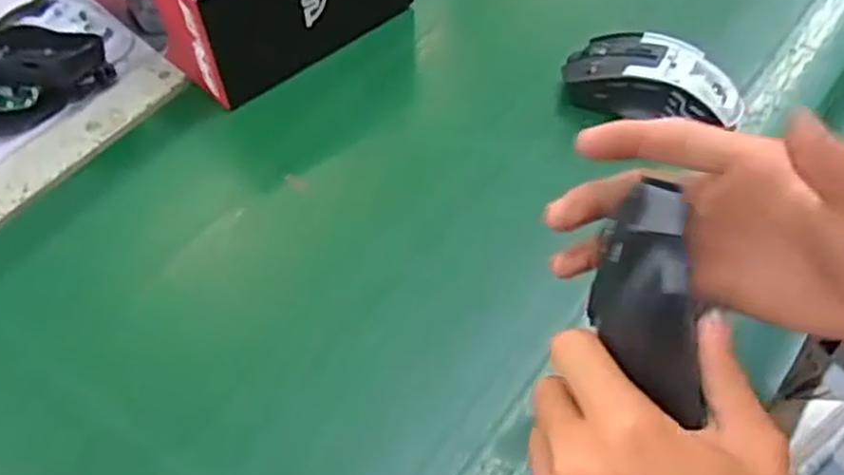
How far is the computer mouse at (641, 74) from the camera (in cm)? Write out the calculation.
Endpoints: (561, 72), (737, 87)
Actual size ≈ 11.8 cm
Size in pixels = sqrt((737 - 561)^2 + (87 - 72)^2) = 177 px
Focal length ≈ 740 px
Depth = focal length * actual size / size in pixels = 740 * 11.8 / 177 = 49.3 cm
